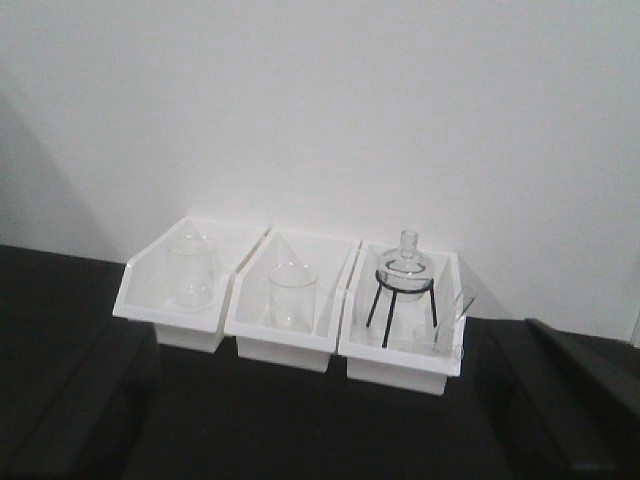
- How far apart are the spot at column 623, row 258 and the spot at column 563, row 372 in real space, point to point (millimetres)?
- About 773 mm
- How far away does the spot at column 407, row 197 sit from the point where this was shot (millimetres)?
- About 779 mm
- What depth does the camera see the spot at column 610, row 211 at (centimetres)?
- About 73 cm
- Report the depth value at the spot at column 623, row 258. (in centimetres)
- About 75 cm
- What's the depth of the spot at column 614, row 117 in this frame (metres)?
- About 0.68 m
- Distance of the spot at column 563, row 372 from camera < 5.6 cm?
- No
